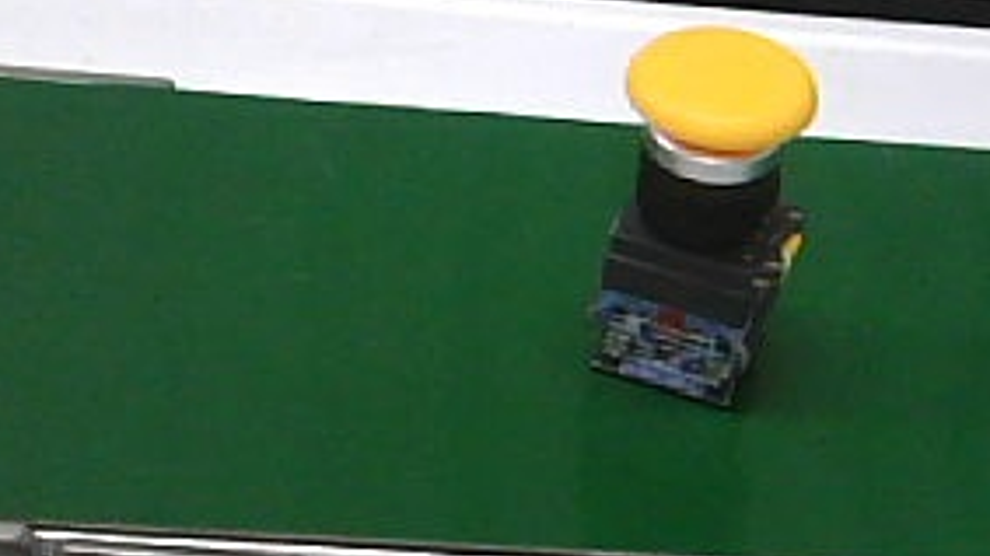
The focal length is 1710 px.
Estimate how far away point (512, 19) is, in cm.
61.4
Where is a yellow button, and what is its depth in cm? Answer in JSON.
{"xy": [718, 89], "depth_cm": 33.4}
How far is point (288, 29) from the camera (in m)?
0.597
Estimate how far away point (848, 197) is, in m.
0.438
